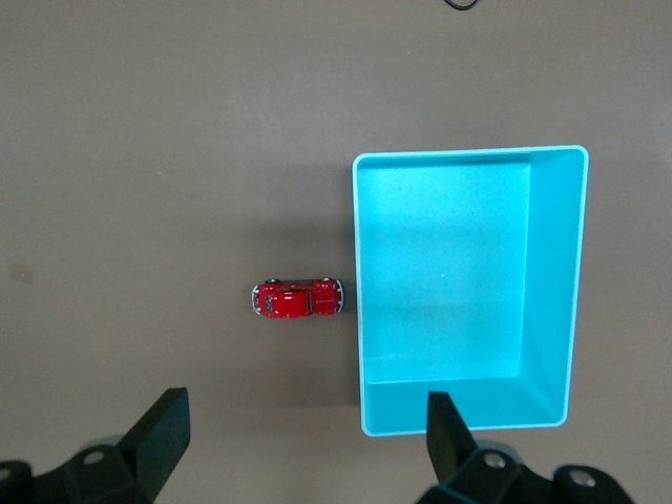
> how about the toy at (297, 299), is it farther than 220 mm from the camera
Format: JSON
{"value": true}
> Under 200 mm from the camera, the box at (551, 315)? Format: JSON
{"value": false}
> Using depth, how far is the box at (551, 315) from the toy at (297, 299) (mm)? Format: JSON
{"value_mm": 305}
> Taking depth into account, what's the distance between the spot at (607, 76) and the spot at (379, 299) (mm)? Format: JSON
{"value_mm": 390}
> What distance is the spot at (548, 234) from the camera at (mm)? Format: JSON
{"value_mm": 478}
> the camera and the spot at (400, 271) less than 1000 mm apart? Format: JSON
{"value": true}
> How far back from the lens is the spot at (607, 76) (mm)? Format: JSON
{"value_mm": 486}
> what depth is the spot at (449, 307) at
Answer in mm. Format: JSON
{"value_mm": 541}
